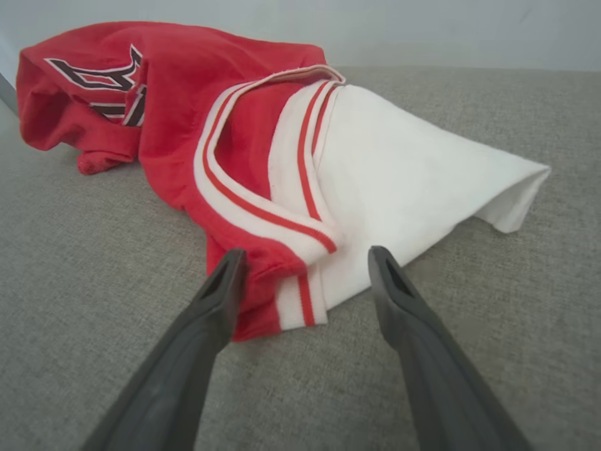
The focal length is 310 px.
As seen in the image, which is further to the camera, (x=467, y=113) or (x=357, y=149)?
(x=467, y=113)

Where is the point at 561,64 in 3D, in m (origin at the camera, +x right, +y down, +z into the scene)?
(0.263, -0.163, 0.285)

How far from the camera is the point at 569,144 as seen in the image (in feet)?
0.43

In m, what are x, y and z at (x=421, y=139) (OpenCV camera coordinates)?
(0.052, -0.037, 0.130)

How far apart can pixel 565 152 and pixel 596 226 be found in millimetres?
45

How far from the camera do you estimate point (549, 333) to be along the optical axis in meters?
0.09

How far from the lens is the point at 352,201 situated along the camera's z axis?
0.12 metres

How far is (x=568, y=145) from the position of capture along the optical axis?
131 millimetres

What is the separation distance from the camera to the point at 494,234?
110 mm

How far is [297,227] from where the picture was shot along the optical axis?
0.11 m

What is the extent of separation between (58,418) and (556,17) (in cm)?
44.9

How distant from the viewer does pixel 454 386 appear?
0.06 m

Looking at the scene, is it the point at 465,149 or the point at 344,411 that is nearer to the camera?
the point at 344,411

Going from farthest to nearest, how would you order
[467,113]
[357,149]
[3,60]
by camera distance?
[3,60] > [467,113] > [357,149]

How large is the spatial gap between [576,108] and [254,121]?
0.17 meters

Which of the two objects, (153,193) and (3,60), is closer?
(153,193)

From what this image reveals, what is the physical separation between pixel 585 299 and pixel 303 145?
12.2 centimetres

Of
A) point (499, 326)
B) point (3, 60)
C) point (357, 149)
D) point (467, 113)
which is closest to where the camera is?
point (499, 326)

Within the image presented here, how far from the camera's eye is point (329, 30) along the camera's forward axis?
372mm

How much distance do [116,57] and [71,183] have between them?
0.285 ft

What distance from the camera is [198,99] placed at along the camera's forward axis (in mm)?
176

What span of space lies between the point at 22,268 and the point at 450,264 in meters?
0.21

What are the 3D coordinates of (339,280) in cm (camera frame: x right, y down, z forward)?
(1.4, 2.0, 10.8)
